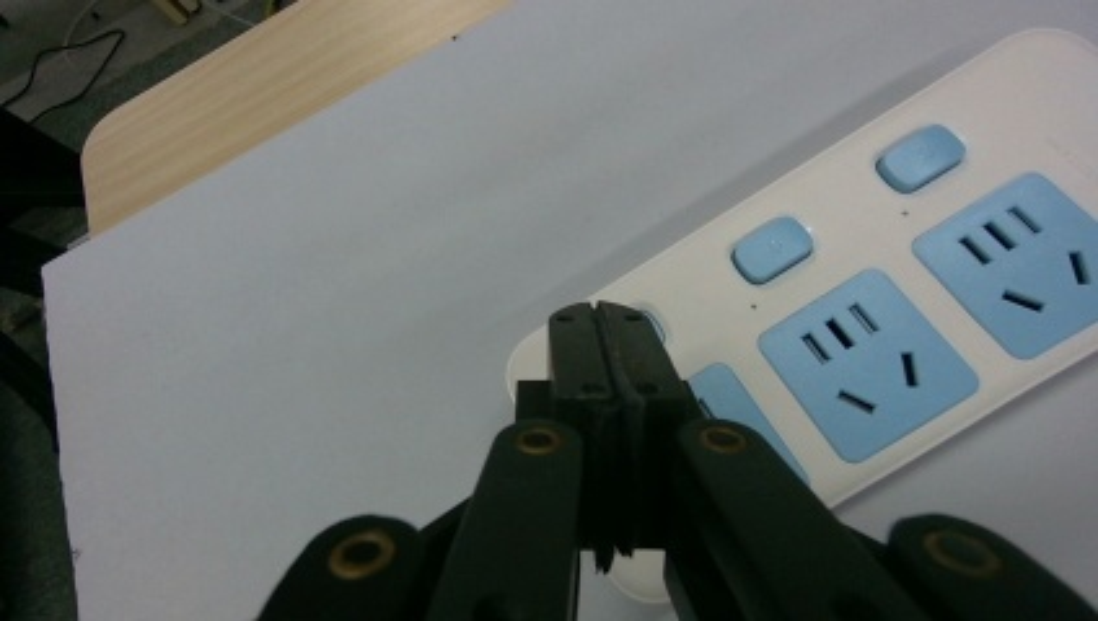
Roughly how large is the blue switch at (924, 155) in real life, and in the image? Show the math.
Real span ≈ 1.9 cm
Opposite edges: (887, 180), (953, 136)
Span in pixels = √((953 - 887)² + (180 - 136)²) = 79 px
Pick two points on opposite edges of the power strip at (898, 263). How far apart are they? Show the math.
Real span ≈ 6.9 cm
Opposite edges: (829, 151), (990, 410)
Span in pixels = √((990 - 829)² + (410 - 151)²) = 305 px
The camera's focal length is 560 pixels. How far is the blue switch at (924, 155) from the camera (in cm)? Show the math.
Depth = focal length × real span / span in pixels = 560 × 1.9 / 79 = 13.5 cm
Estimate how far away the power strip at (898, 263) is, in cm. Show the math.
Depth = focal length × real span / span in pixels = 560 × 6.9 / 305 = 12.7 cm
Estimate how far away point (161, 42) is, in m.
1.46
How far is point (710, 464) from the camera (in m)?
0.07
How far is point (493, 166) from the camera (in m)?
0.20
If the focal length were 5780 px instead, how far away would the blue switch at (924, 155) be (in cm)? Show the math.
Depth = focal length × real span / span in pixels = 5780 × 1.9 / 79 = 139.0 cm
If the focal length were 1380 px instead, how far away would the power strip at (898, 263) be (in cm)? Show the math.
Depth = focal length × real span / span in pixels = 1380 × 6.9 / 305 = 31.2 cm
